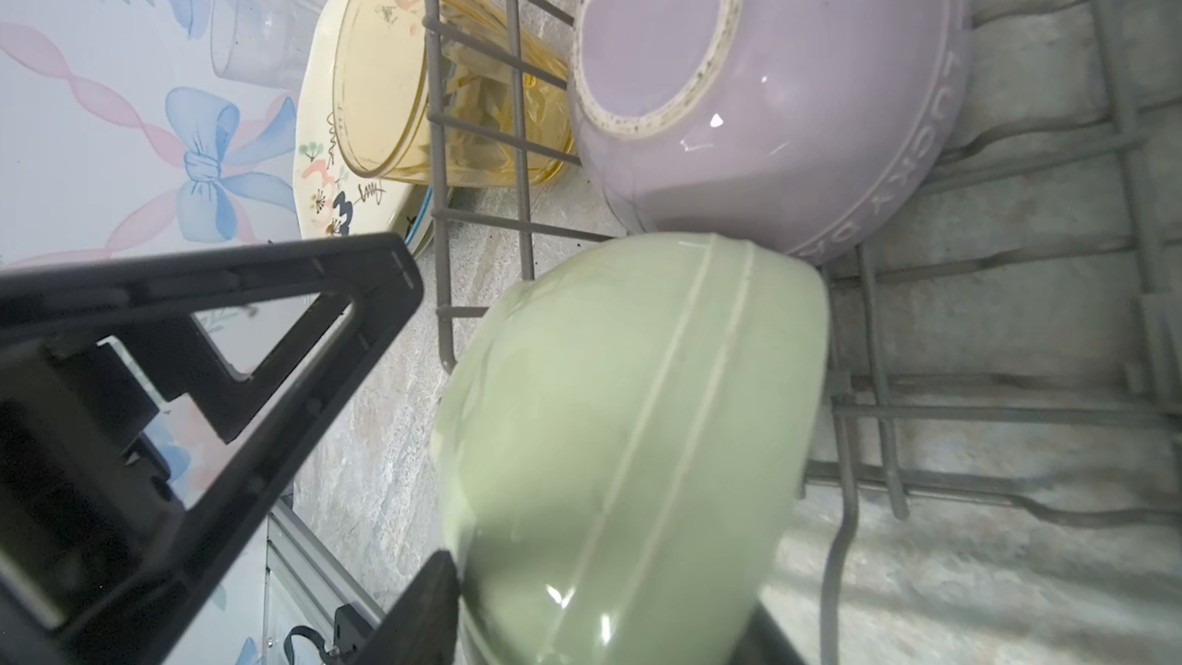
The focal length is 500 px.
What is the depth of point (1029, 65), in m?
0.13
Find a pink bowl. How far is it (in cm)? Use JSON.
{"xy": [772, 60], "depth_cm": 11.0}
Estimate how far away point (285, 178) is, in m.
0.56
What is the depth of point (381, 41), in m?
0.23
